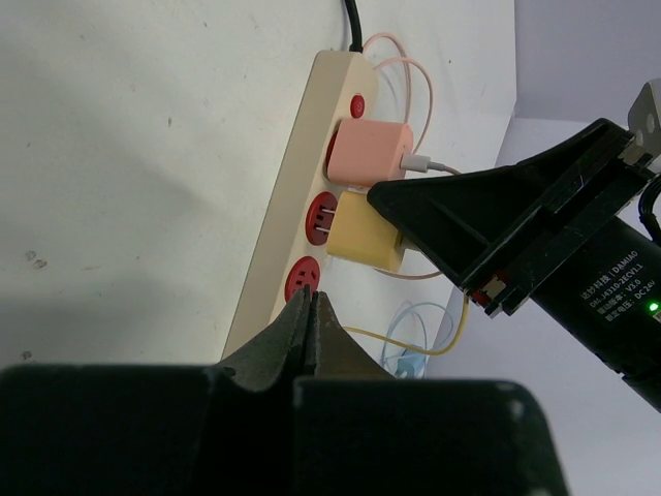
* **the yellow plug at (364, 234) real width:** 0.043m
